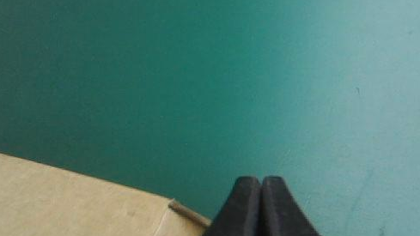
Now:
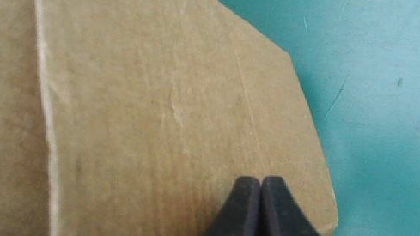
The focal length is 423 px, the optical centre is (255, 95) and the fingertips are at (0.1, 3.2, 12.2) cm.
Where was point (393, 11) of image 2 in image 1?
[339, 208]
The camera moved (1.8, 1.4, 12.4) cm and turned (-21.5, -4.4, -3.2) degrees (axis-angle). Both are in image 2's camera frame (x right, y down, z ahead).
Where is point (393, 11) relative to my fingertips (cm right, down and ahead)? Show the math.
Same point in image 1: (339, 208)
Lens distortion: small
With the camera's turn undone = (339, 208) rotated by (21.5, 4.4, 3.2) degrees = (369, 52)
Disparity in y = 52 - 11 = 41 px
Pixels from centre = 52 - 95 = -43 px
Depth = (focal length * move down - pixels from centre * move ahead) / disparity = (423 * 1.4 - (-43) * 12.4) / 41 = (592.2 - (-533.2)) / 41 = 1125.4 / 41 = 27.4 cm
Right of the camera = (x - centre x) * depth / focal length = (393 - 255) * 27.4 / 423 = 8.9 cm
Down from the camera = (y - centre y) * depth / focal length = (11 - 95) * 27.4 / 423 = -5.4 cm
From the fingertips = (right, down, depth) - fingertips = (8.9, -5.4, 27.4) - (0.1, 3.2, 12.2) = (8.8, -8.6, 15.2) cm
Would the fingertips close on that exact spot? no
